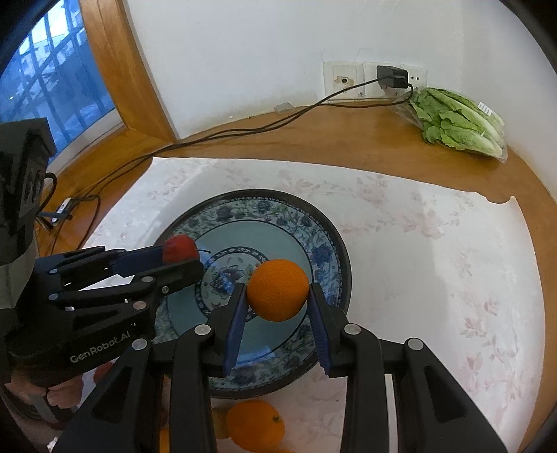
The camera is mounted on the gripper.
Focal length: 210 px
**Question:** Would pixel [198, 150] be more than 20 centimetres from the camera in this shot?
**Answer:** Yes.

